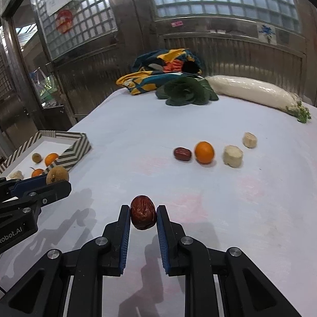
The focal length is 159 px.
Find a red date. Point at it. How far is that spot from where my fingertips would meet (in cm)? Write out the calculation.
Where the fingertips would meet: at (141, 214), depth ≈ 12.9 cm
Red date: at (143, 212), depth ≈ 11.4 cm
Forward = object depth - fingertip depth = 11.4 - 12.9 = -1.5 cm
Right of the fingertips ≈ 0.2 cm
Down from the fingertips ≈ -0.6 cm
Distance = √(forward² + right² + down²) = √((-1.5)² + 0.2² + (-0.6)²) = 1.6 cm
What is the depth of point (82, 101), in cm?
102.1
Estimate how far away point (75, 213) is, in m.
0.204
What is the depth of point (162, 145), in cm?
27.3
